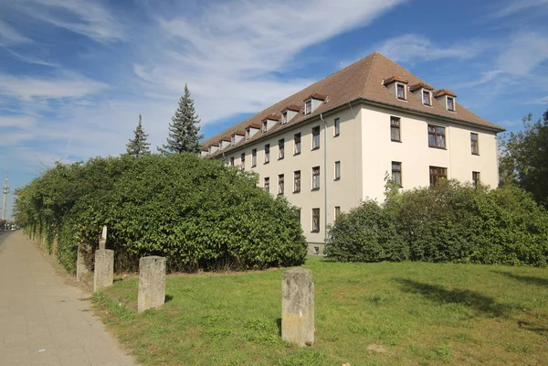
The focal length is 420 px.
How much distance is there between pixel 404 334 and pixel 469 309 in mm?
2132

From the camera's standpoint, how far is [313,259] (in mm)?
20312

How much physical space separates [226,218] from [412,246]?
28.8 feet

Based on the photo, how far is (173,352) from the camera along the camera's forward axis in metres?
5.22

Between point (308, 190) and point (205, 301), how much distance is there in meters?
21.2

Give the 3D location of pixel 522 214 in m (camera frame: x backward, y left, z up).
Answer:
(-15.65, -9.36, -1.19)

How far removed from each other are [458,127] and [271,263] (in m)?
20.5

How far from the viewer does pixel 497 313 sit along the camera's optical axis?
689cm

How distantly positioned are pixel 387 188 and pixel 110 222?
17.1m

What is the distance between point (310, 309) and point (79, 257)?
9.82 meters

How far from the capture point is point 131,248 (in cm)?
1280

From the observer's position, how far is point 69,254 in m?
14.0

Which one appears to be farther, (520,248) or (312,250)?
(312,250)

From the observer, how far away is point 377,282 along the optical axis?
10.8 meters

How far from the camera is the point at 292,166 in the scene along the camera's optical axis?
102 feet

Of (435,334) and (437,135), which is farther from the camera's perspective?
(437,135)

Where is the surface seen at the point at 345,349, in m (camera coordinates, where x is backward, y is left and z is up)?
(-5.09, -0.88, -2.04)

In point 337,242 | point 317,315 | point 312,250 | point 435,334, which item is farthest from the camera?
point 312,250

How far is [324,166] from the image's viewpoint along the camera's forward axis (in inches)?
1083

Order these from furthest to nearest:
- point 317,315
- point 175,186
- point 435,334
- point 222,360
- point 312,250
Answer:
point 312,250 → point 175,186 → point 317,315 → point 435,334 → point 222,360

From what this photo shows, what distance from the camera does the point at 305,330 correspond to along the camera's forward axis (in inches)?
208

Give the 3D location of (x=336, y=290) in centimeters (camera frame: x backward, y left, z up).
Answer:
(-971, -146, -251)

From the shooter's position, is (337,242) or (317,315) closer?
(317,315)
